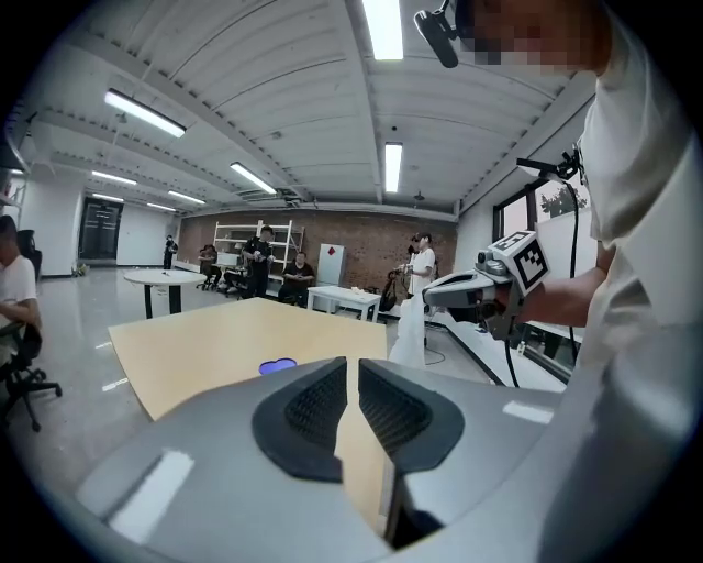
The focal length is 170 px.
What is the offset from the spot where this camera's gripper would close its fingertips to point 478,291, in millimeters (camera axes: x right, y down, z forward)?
(164, -36, 84)

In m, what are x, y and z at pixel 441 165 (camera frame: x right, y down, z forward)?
(1.458, -1.862, 2.203)

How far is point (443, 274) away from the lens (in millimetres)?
3767

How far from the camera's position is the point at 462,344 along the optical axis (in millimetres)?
2599

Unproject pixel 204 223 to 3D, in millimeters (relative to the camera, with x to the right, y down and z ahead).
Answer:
(-6016, -2285, 5303)

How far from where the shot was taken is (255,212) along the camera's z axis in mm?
4833

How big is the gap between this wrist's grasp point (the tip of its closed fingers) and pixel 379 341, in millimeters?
745

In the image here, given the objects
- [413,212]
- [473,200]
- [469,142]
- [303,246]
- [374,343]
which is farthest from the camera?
[303,246]

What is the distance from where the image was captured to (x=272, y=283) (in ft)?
14.799

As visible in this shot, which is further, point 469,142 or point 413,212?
point 413,212

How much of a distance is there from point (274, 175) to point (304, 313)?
321.3 cm

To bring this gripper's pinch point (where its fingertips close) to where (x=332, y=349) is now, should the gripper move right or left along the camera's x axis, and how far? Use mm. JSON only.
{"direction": "left", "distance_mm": 89}

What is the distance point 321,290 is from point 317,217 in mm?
3012

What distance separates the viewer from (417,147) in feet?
6.354

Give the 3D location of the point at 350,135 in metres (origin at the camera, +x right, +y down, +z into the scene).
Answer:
(-0.010, -2.052, 1.932)

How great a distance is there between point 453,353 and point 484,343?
0.550 m

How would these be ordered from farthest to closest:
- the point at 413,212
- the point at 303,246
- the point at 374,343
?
the point at 303,246, the point at 413,212, the point at 374,343

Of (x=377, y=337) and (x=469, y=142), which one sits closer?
(x=377, y=337)

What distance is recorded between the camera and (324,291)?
6.795 feet

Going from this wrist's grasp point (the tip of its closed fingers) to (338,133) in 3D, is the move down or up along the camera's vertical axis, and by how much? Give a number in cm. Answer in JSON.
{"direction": "up", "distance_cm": 212.8}

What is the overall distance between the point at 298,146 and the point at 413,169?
6.606 feet

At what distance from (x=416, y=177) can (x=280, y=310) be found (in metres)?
3.228

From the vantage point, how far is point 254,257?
243.1 cm

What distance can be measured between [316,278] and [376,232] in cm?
186.6

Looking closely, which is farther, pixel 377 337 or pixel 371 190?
pixel 371 190

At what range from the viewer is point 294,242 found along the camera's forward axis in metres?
4.508

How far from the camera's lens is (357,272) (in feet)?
13.806
